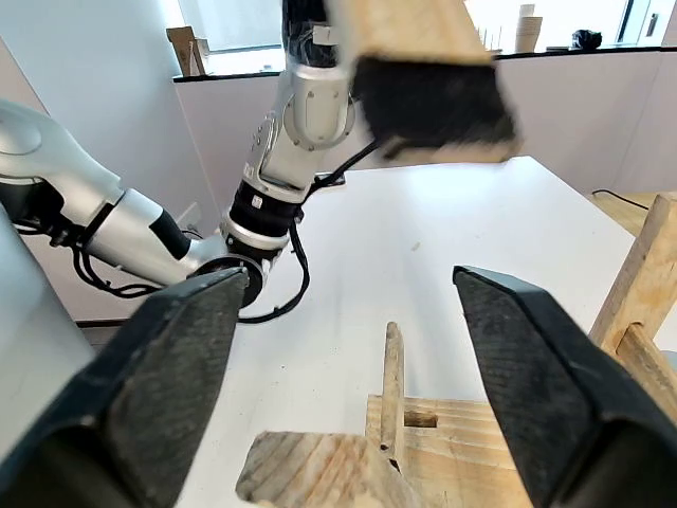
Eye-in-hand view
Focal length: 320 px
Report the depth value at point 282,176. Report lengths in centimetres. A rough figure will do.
The depth is 29 centimetres.
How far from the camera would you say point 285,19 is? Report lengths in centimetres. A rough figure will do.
Point 285,19 sits about 22 centimetres away.
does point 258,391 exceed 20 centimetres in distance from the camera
Yes
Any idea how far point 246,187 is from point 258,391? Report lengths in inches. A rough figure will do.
approx 10 inches
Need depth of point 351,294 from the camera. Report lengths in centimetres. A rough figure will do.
53 centimetres or so.
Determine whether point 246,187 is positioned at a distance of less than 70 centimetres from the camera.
Yes
